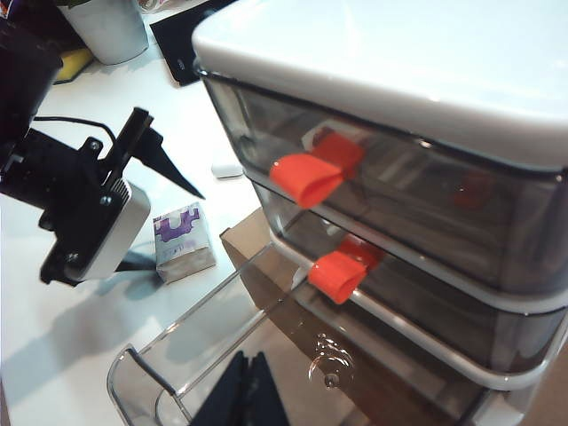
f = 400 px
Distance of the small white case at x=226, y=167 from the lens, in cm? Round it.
49 cm.
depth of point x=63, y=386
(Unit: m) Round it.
0.34 m.
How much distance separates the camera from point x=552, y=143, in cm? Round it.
7 cm.
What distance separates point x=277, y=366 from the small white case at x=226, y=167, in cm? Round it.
26 cm.
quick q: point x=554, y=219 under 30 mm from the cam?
Nope.
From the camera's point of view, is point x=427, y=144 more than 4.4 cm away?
Yep.
